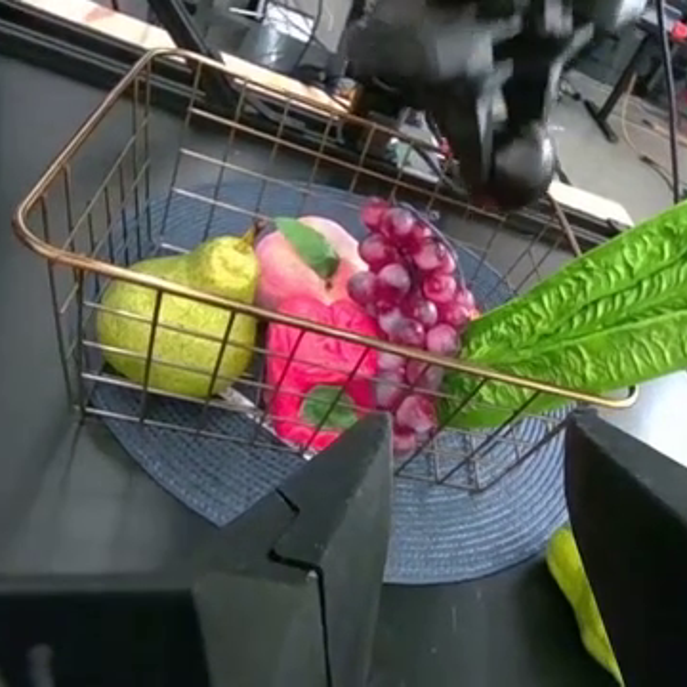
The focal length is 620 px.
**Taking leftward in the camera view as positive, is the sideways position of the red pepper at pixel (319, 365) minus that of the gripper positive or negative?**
positive

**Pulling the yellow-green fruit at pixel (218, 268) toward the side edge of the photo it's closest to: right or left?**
left

